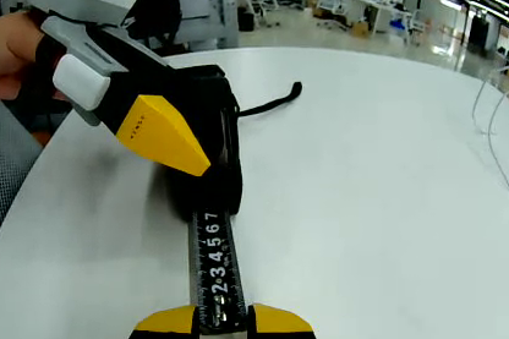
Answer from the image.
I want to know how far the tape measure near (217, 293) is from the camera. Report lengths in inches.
Maybe 4.5 inches.
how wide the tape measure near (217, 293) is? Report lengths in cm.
About 2.3 centimeters, judging by the image.
